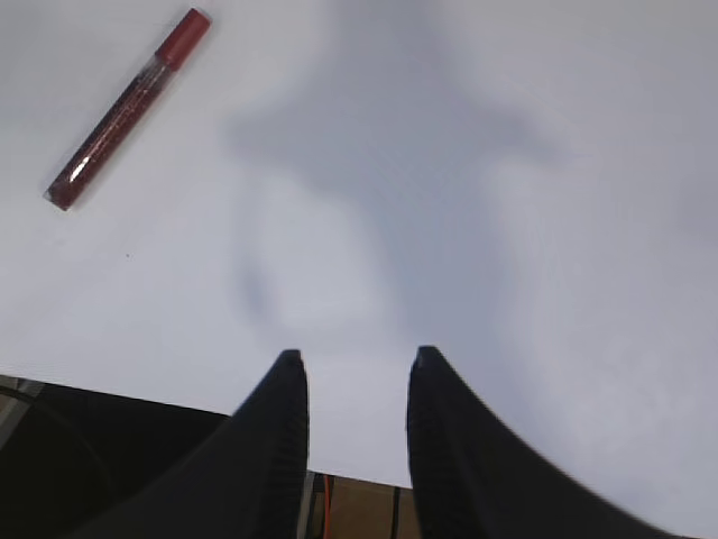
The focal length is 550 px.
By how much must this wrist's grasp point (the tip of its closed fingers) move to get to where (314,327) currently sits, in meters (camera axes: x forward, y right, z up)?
(0.197, -0.026, -0.020)

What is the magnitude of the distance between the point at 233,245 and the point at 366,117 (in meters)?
0.104

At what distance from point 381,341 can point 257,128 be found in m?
0.141

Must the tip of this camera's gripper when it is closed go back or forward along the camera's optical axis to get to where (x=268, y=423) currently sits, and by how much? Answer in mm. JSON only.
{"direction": "back", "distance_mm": 35}

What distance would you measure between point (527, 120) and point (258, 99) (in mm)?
151

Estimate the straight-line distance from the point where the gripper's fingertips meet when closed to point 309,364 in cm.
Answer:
20.5

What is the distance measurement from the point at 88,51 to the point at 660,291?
1.142ft

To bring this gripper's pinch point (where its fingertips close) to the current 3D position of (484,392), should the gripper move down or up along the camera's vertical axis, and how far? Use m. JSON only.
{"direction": "down", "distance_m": 0.059}

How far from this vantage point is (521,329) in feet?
1.052

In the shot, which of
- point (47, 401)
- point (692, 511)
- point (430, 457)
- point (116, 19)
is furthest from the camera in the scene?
point (47, 401)

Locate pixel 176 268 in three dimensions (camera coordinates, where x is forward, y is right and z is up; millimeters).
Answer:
(314, -105, -12)

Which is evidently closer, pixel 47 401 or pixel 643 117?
pixel 643 117

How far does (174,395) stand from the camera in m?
0.320

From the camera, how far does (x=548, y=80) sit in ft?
1.017

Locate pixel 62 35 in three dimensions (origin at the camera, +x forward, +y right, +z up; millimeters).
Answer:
(302, -163, 116)

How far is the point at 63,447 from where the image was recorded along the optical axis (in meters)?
0.552

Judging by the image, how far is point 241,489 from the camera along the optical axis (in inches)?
2.72

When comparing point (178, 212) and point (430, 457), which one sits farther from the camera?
point (178, 212)

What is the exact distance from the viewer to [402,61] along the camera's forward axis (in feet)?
1.009

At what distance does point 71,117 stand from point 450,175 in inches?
8.37

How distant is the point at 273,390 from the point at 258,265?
0.223 metres

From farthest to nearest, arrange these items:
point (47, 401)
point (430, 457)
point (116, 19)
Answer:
point (47, 401) > point (116, 19) > point (430, 457)

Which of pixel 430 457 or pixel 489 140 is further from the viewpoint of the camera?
pixel 489 140

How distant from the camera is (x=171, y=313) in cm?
31.6

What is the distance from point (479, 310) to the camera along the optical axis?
1.048 feet

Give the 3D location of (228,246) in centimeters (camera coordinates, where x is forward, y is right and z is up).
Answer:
(31.3, -7.6, 0.1)

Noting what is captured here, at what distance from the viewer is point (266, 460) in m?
0.076
